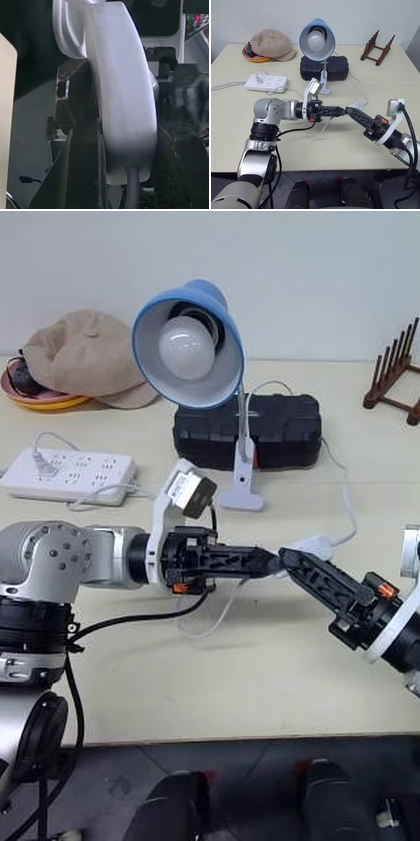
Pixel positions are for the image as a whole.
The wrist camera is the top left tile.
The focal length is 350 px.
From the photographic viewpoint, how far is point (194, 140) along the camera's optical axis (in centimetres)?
7.8

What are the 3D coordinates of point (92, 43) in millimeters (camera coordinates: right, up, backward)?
(-4, 18, -99)

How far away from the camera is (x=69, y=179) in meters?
0.07

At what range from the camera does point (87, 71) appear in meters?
0.11

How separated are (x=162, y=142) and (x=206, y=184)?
1.6cm

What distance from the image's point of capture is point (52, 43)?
854 millimetres

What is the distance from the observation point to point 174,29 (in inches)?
7.64

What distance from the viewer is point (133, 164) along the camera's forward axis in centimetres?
8.7

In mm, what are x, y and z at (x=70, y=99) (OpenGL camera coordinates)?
(-10, 1, -100)

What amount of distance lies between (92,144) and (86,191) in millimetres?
14

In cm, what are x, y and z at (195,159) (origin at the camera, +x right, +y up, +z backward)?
(1.9, -1.2, -7.3)

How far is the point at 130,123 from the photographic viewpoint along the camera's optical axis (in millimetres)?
84

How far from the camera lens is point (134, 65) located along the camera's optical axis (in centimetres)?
9.2

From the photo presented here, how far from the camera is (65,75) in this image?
10.5cm
